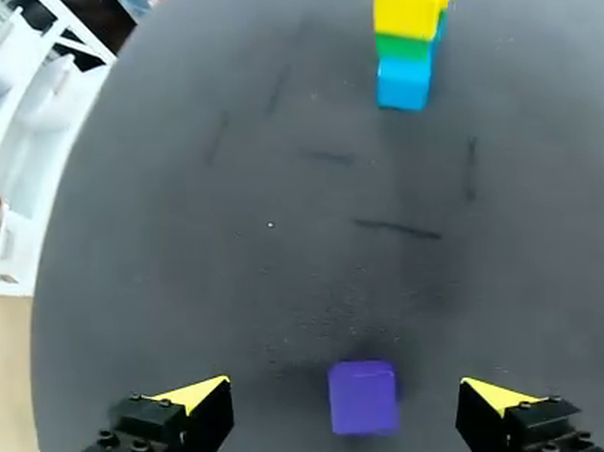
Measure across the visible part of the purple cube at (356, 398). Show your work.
Actual size ≈ 3.1 cm
Edges: (328, 401), (397, 395)
Size in the image = √((397 − 328)² + (401 − 395)²) = 69 px
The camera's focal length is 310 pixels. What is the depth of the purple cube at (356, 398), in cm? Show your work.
Depth = focal length × actual size / size in the image = 310 × 3.1 / 69 = 13.9 cm
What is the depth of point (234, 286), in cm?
17.3
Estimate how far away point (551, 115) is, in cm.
17.2
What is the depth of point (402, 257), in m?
0.17
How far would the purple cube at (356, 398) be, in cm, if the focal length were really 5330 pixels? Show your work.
Depth = focal length × actual size / size in the image = 5330 × 3.1 / 69 = 239.5 cm
